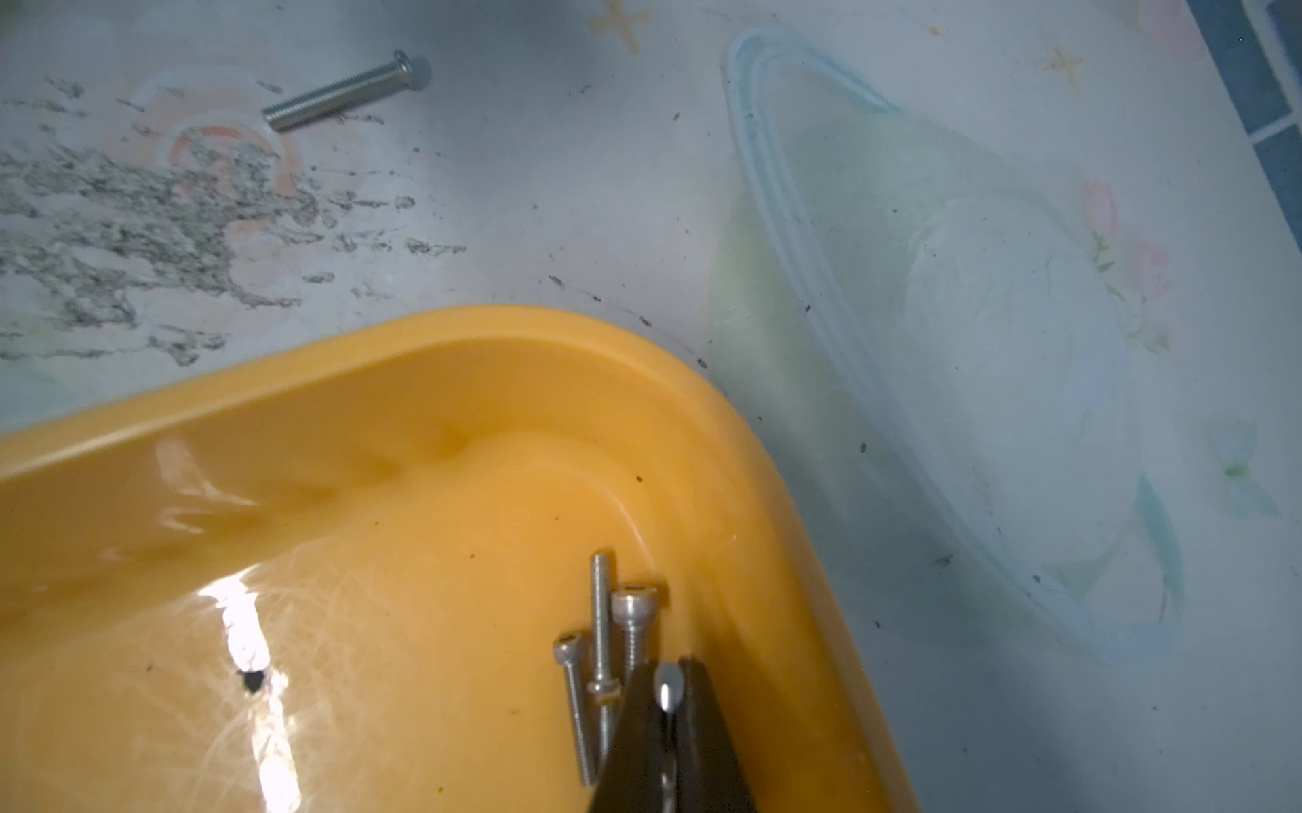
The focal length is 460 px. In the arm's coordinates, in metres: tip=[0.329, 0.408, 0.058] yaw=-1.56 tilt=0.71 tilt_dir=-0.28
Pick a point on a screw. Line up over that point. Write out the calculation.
Screw: at (668, 686)
Going straight down, the gripper lands at: (631, 644)
Gap right in the picture: about 0.000 m
Gap up in the picture: about 0.001 m
Picture right, in the arm's axes = (cos(yaw), sin(yaw)) = (cos(-1.56), sin(-1.56)) = (0.011, -1.000)
Picture up, in the arm's axes = (-sin(yaw), cos(yaw)) = (1.000, 0.011)
Move = gap right * picture right + gap up * picture up = 0.000 * (0.011, -1.000) + 0.001 * (1.000, 0.011) = (0.001, 0.000) m
Goal = tip + move = (0.329, 0.408) + (0.001, 0.000) = (0.330, 0.408) m
Distance to move = sqrt(0.001^2 + 0.000^2) = 0.001 m
Lined up already (within 0.02 m)? 0.001 < 0.02, so yes
